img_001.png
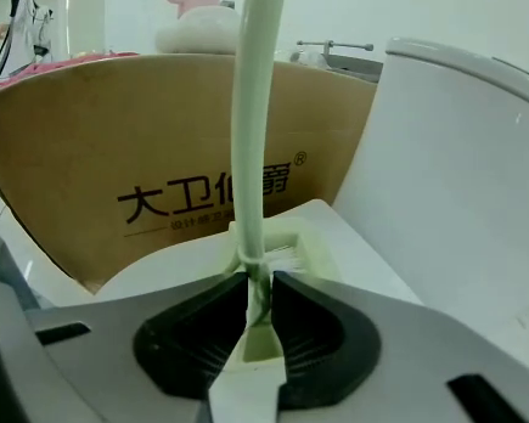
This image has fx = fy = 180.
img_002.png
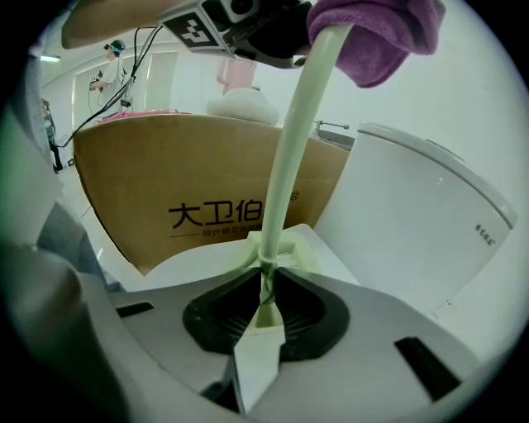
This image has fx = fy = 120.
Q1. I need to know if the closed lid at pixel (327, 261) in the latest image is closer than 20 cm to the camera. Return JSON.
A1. {"result": false}

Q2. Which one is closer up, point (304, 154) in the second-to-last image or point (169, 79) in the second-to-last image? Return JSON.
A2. {"result": "point (169, 79) in the second-to-last image"}

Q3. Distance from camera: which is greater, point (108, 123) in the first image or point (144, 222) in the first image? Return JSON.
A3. {"result": "point (144, 222) in the first image"}

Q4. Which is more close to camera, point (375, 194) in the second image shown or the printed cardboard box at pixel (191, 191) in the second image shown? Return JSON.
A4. {"result": "point (375, 194) in the second image shown"}

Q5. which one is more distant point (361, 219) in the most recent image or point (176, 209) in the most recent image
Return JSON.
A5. {"result": "point (176, 209) in the most recent image"}

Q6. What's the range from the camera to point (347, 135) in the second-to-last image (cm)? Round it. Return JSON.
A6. {"result_cm": 43}

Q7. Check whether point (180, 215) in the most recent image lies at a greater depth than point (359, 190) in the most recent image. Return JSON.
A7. {"result": true}

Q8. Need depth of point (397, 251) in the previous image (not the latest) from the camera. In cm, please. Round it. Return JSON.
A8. {"result_cm": 27}

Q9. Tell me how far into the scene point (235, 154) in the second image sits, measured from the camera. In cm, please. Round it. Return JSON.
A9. {"result_cm": 27}

